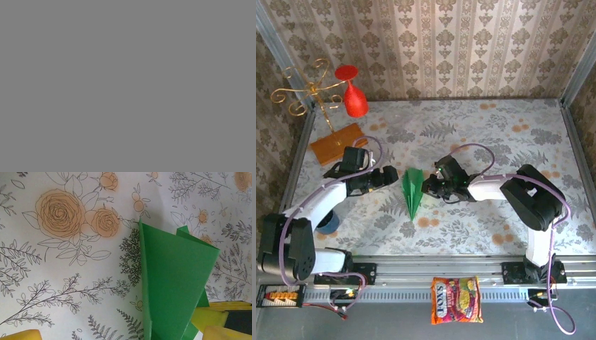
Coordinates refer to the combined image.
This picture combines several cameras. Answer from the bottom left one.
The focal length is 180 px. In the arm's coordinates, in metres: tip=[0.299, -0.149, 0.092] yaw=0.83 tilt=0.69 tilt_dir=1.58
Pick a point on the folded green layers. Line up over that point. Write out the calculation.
Folded green layers: pixel (173, 279)
Going straight down, the gripper lands at: (76, 309)
Offset right in the picture ≈ 0.066 m
Offset up in the picture ≈ 0.025 m
Picture right, in the arm's axes = (cos(yaw), sin(yaw)) = (cos(0.83), sin(0.83)) = (0.675, 0.738)
Picture up, in the arm's axes = (-sin(yaw), cos(yaw)) = (-0.738, 0.675)
Move = offset right × picture right + offset up × picture up = 0.066 × (0.675, 0.738) + 0.025 × (-0.738, 0.675) = (0.026, 0.066) m
New position = tip + move = (0.299, -0.149) + (0.026, 0.066) = (0.325, -0.083) m
Length of the move = √(0.026² + 0.066²) = 0.071 m
Lined up to begin with (within 0.02 m)? 0.071 ≥ 0.02, so no
